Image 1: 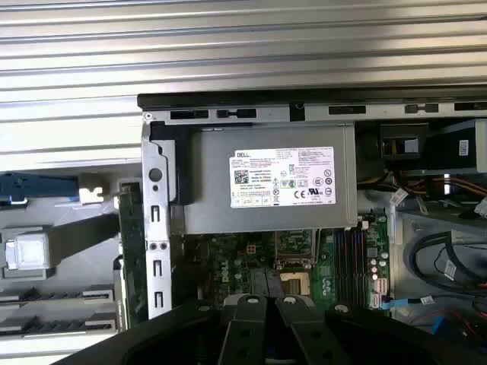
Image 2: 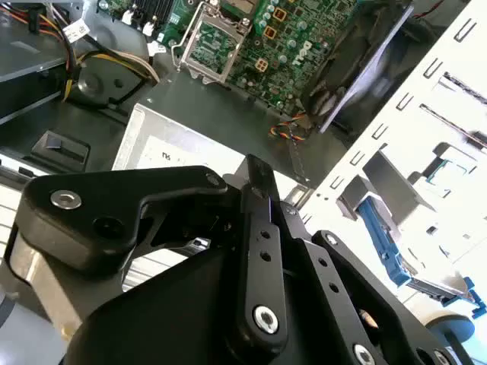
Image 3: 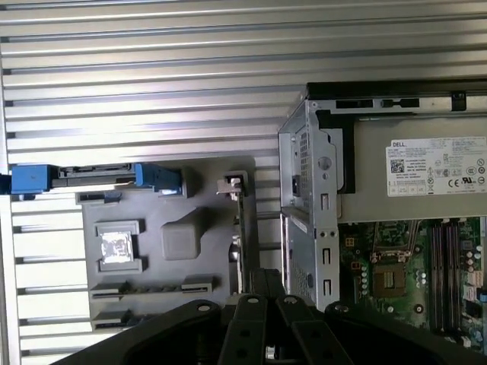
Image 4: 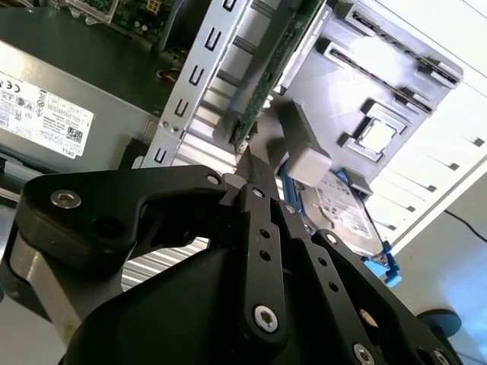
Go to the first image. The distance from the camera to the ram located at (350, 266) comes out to 0.364 m.
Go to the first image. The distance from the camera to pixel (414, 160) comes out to 0.305 m.
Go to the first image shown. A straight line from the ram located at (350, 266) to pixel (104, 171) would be 0.323 m long.
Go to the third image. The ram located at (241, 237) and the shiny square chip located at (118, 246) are 0.162 m apart.
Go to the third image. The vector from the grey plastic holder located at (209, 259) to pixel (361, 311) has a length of 0.283 m.
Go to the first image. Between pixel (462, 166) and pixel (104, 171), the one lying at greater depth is pixel (104, 171).
